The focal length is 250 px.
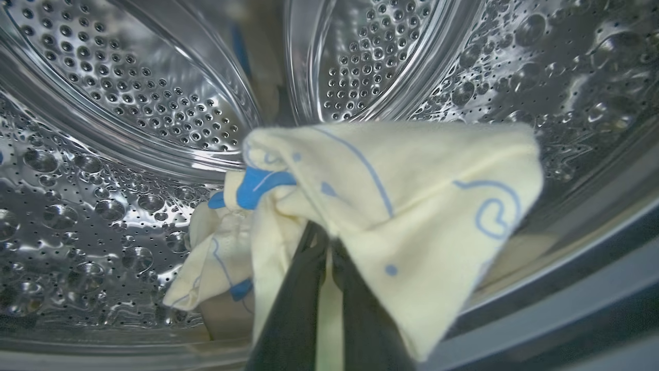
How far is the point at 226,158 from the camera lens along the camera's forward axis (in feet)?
1.127

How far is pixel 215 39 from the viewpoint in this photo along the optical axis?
0.851ft

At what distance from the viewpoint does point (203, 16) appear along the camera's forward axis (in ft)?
0.789

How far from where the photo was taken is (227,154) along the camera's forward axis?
1.123 feet

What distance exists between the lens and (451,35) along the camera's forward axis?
272 millimetres

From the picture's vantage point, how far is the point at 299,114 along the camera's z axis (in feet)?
1.118
